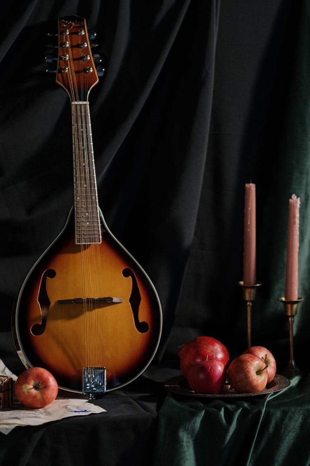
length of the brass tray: 0.22 m
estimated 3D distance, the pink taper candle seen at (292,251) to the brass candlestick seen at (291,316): 0.13 m
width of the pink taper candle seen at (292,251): 0.02 m
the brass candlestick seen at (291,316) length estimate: 0.14 m
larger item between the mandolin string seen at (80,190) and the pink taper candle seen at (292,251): The mandolin string
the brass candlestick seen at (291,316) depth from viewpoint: 1.67 m
